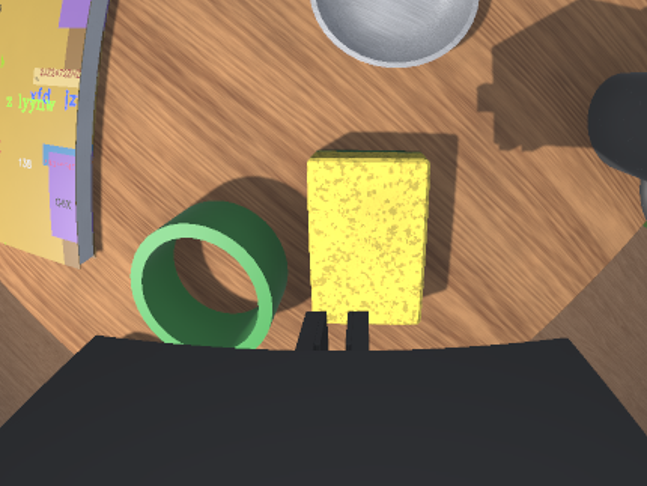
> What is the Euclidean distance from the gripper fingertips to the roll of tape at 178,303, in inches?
7.1 inches
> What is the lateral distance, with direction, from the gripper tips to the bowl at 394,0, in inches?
right by 1.0 inches
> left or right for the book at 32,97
left
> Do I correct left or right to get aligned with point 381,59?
right
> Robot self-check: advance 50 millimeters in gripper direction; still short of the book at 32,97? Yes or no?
yes
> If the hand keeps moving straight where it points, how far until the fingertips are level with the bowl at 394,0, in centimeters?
12.3 centimeters
